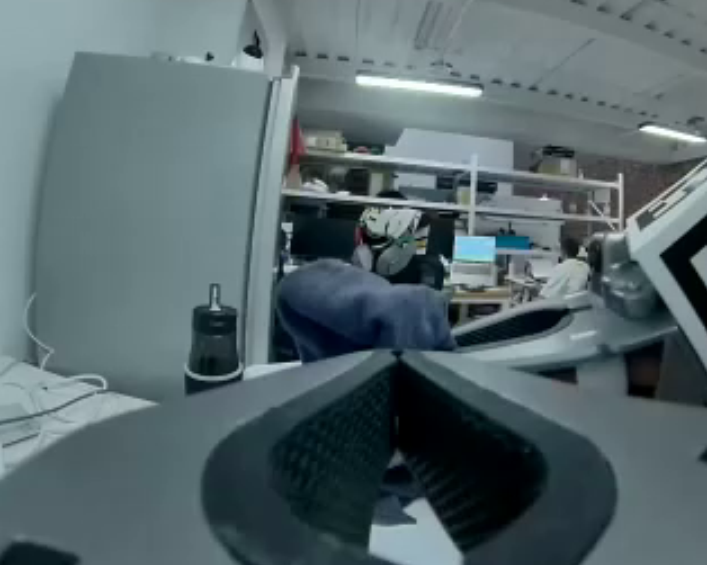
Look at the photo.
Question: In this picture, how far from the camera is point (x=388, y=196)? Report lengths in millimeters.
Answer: ~3401 millimeters

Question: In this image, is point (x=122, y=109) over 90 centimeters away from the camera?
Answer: nope

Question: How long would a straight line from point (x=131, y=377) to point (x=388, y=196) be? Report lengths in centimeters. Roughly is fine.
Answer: ~301 centimeters

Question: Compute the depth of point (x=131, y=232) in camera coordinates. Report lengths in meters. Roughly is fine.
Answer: ~0.68 meters

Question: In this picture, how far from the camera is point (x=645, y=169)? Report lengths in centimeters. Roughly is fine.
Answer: ~358 centimeters

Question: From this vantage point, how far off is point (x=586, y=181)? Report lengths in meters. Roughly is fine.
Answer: ~3.13 meters

